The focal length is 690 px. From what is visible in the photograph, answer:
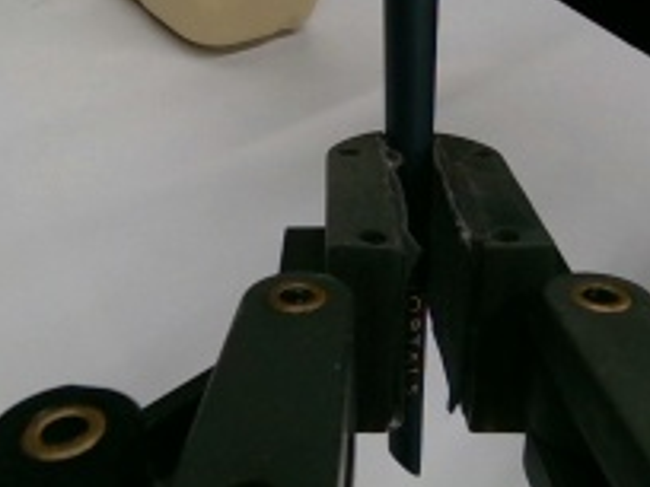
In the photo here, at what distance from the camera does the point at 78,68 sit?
0.895ft

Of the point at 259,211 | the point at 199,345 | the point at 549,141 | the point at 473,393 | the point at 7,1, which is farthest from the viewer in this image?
the point at 549,141

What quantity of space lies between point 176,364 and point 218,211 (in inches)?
2.52

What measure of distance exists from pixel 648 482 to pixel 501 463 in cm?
16.3

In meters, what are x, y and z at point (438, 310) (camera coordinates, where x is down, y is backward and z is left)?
(0.010, -0.100, -0.016)

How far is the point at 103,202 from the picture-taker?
230 millimetres

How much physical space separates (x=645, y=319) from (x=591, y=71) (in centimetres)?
38.6

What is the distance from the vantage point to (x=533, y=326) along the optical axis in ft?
0.261

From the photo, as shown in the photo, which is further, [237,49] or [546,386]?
[237,49]

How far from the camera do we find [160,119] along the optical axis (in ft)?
0.878

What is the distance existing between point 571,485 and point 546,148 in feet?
0.940

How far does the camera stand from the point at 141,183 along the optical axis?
0.791 ft

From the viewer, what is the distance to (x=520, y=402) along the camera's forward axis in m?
0.087

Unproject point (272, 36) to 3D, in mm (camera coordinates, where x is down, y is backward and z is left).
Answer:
(-101, -334, 25)

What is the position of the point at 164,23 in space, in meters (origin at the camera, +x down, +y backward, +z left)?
(-0.100, -0.312, 0.073)

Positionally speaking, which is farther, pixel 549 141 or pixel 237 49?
pixel 549 141

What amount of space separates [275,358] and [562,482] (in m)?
0.036

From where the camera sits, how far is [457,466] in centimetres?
20.3

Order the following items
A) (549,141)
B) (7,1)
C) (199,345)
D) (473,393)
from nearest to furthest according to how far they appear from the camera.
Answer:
1. (473,393)
2. (199,345)
3. (7,1)
4. (549,141)

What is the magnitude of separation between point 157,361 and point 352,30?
22.7cm

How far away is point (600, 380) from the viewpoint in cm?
6.3

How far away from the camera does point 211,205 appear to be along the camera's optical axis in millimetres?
244
